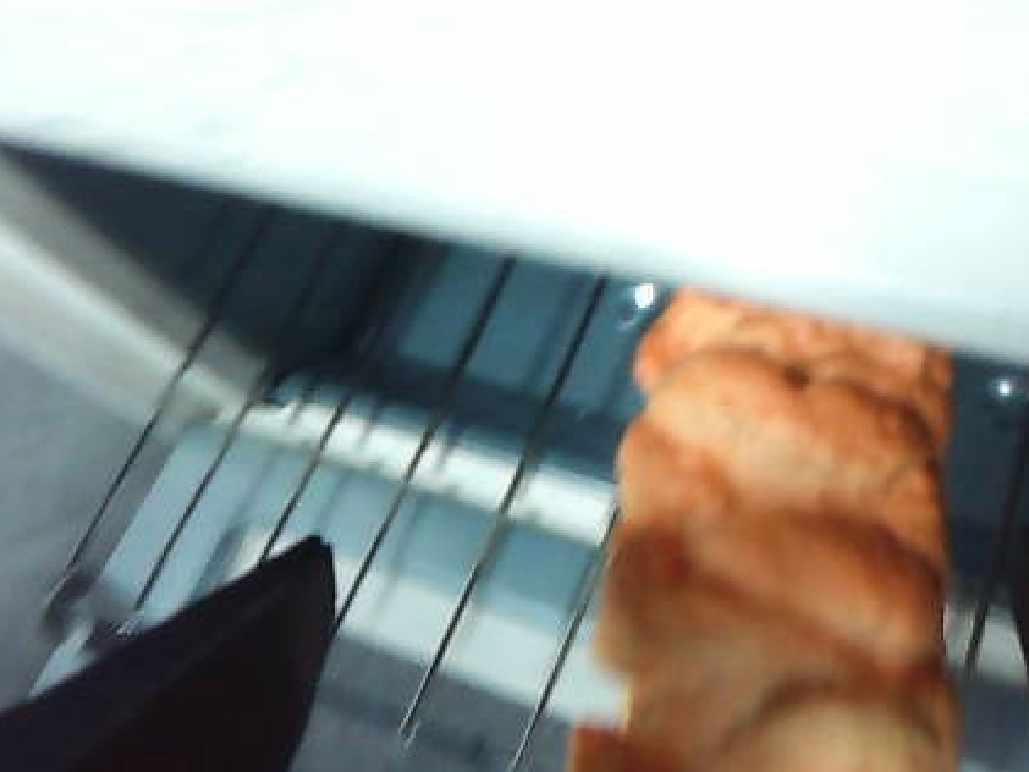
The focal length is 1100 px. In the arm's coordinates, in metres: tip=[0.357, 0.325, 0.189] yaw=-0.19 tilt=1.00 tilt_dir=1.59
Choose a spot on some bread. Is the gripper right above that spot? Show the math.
Bread: pixel (778, 624)
Going straight down, the gripper lands at: (746, 650)
Error right in the image ≈ 0.005 m
Error up in the image ≈ 0.003 m
Image right, in the arm's axes = (cos(yaw), sin(yaw)) = (cos(-0.19), sin(-0.19)) = (0.982, -0.189)
Image up, in the arm's axes = (-sin(yaw), cos(yaw)) = (0.189, 0.982)
Move = error right × image right + error up × image up = 0.005 × (0.982, -0.189) + 0.003 × (0.189, 0.982) = (0.005, 0.002) m
New position = tip + move = (0.357, 0.325) + (0.005, 0.002) = (0.362, 0.327) m
Length of the move = √(0.005² + 0.002²) = 0.005 m
Lined up (within 0.02 m)? 0.005 < 0.02, so yes
